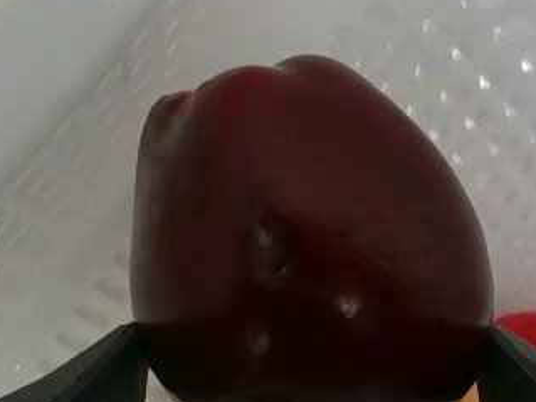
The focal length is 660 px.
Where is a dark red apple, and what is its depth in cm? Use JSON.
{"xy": [310, 271], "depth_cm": 10.8}
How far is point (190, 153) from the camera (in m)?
0.115
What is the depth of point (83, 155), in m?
0.191
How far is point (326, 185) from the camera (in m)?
0.108
